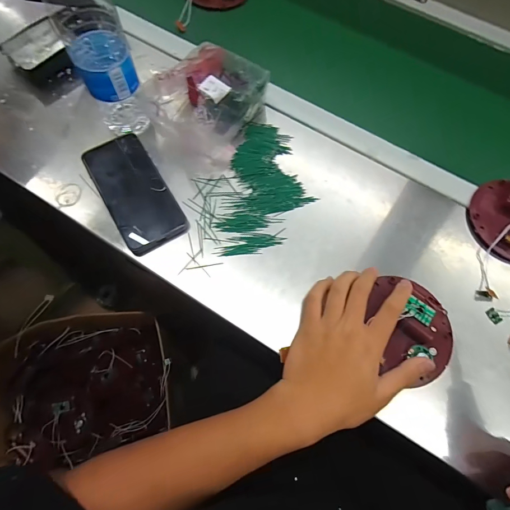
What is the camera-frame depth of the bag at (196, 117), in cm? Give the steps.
Edges: (252, 62), (188, 172)
Actual span parallel to the image plane ≈ 17.2 cm
Span in pixels = √((252 - 188)² + (172 - 62)²) = 127 px
Focal length ≈ 310 px
Distance from the camera = focal length × actual span / span in pixels = 310 × 17.2 / 127 = 42.0 cm
